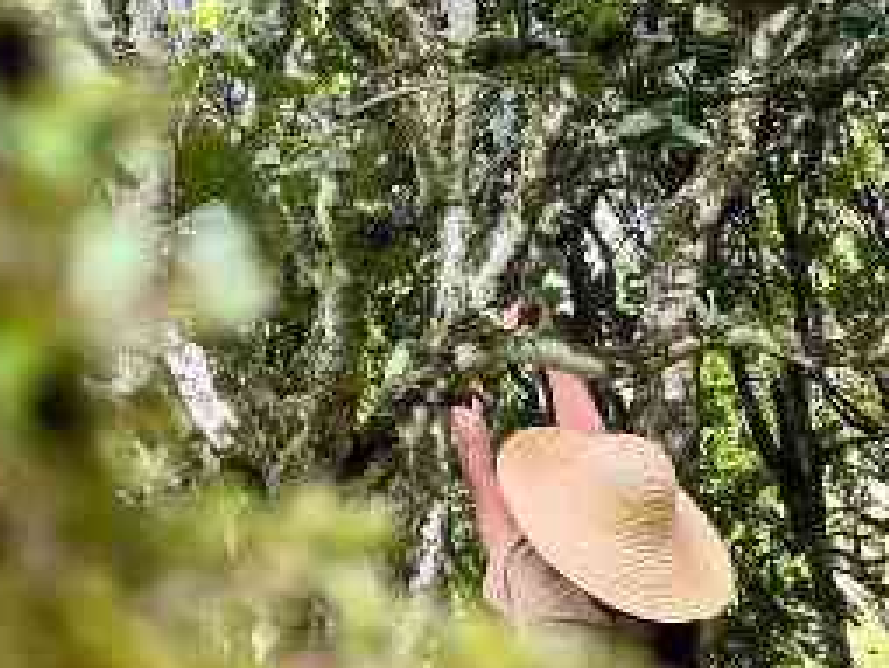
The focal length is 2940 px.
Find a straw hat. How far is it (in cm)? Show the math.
Location: (617, 522)
Edge pixels: (505, 442), (726, 603)
Apparent size = √((726 - 505)² + (603 - 442)²) = 273 px
True size ≈ 37.0 cm
Depth = focal length × true size / apparent size = 2940 × 37.0 / 273 = 398.5 cm
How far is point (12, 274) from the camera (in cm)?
141.1
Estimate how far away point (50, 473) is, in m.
1.41
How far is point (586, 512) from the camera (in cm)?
396.8
